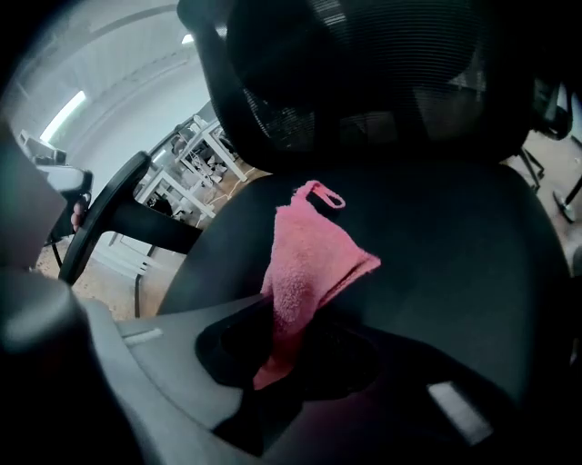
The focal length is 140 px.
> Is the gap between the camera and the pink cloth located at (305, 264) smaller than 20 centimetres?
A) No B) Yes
B
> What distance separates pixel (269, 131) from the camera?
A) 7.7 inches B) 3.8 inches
A
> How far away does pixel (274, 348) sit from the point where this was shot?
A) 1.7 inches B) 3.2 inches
B
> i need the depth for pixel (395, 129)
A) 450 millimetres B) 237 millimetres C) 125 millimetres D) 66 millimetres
C
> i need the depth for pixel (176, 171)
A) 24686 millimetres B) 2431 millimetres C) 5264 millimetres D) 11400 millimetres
B
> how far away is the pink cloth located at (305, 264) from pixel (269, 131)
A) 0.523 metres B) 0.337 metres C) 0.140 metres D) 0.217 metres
D
